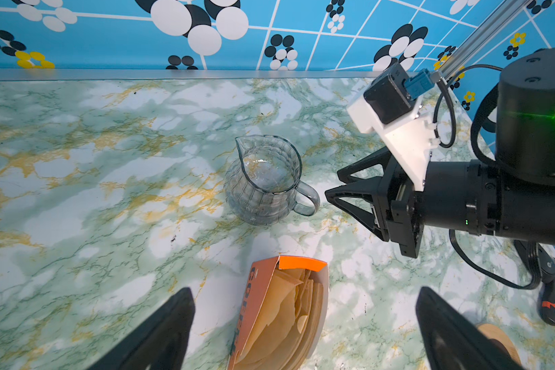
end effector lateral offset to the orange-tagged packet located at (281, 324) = 1.9 centimeters to the left.
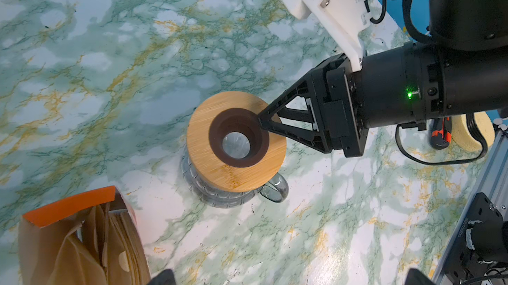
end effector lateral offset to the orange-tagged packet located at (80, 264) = 14.8 centimeters to the left.
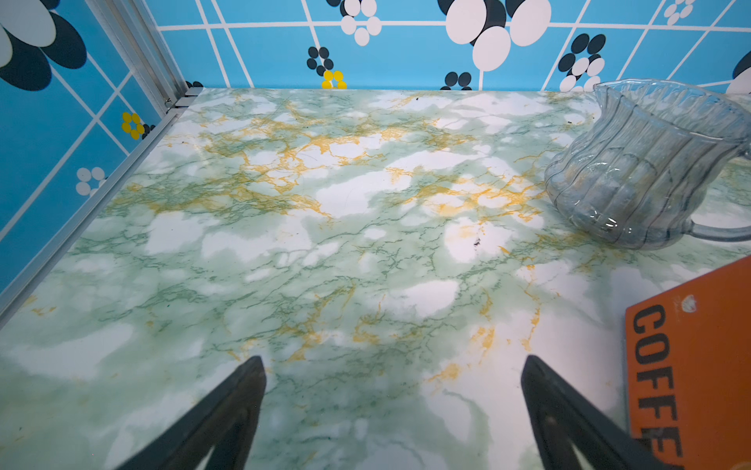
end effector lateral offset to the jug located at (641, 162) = 17.4 centimeters to the right.
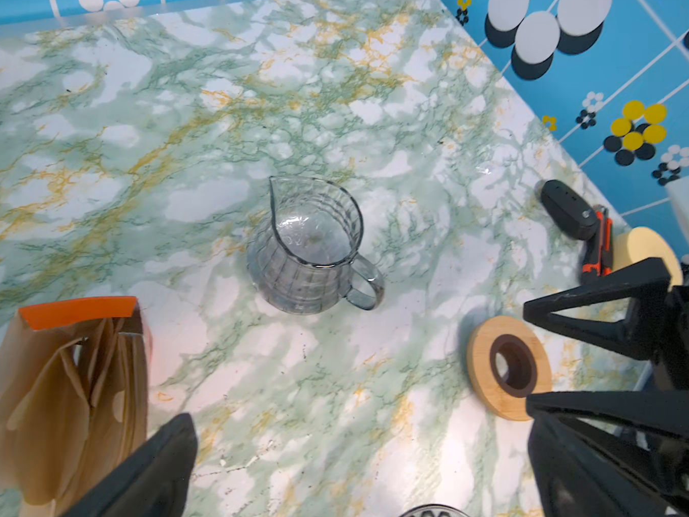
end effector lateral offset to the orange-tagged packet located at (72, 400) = 15.7 centimeters to the left.
